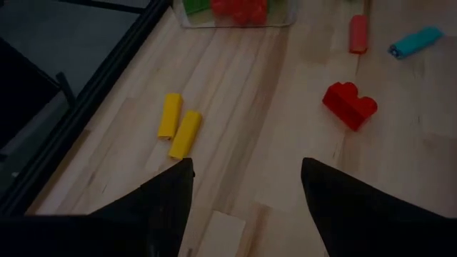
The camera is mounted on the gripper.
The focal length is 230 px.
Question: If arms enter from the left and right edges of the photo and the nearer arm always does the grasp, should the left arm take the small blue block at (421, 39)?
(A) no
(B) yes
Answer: A

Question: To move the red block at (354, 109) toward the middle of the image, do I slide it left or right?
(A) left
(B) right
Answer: A

